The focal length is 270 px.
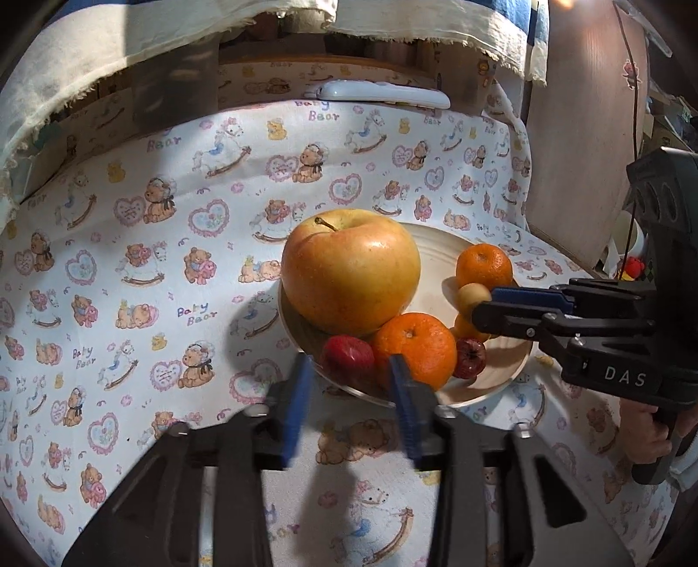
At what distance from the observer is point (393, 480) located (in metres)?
0.12

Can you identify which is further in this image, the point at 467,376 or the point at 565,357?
the point at 467,376

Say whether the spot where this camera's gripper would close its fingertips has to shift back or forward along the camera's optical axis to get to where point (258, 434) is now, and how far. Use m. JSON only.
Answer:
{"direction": "back", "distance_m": 0.060}

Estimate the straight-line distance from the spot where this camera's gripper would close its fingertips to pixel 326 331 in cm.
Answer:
3.6

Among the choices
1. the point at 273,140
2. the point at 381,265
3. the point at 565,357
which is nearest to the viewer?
the point at 565,357

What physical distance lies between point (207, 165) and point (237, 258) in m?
0.09

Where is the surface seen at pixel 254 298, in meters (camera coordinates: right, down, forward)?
(-0.078, 0.006, 0.216)

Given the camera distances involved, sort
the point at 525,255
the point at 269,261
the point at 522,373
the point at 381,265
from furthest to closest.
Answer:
the point at 525,255, the point at 269,261, the point at 522,373, the point at 381,265

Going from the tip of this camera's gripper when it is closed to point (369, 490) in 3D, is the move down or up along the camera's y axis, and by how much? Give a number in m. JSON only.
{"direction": "down", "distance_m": 0.070}

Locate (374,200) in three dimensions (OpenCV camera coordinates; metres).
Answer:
(0.029, -0.099, 0.280)

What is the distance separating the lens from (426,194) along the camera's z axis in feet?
1.03

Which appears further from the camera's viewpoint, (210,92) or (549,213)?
(549,213)

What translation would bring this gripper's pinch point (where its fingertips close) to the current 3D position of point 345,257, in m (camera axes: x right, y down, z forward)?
(-0.001, -0.052, 0.004)

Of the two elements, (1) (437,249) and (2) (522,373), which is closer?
(2) (522,373)

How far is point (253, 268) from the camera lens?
23.7 cm

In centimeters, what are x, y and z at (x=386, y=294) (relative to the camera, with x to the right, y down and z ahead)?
(2.2, 0.2, 14.8)

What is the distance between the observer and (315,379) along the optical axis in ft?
0.53

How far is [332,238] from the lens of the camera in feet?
0.45

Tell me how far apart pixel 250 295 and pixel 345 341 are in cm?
11.5

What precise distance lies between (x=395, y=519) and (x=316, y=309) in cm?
12.4

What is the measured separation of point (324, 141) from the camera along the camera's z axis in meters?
0.21

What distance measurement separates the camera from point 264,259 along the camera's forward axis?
243 mm

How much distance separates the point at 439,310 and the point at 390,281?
0.08m

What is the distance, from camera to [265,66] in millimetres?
230

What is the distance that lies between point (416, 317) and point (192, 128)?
206 mm

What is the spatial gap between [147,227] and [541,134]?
524 millimetres

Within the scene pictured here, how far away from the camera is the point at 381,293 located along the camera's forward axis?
147 millimetres
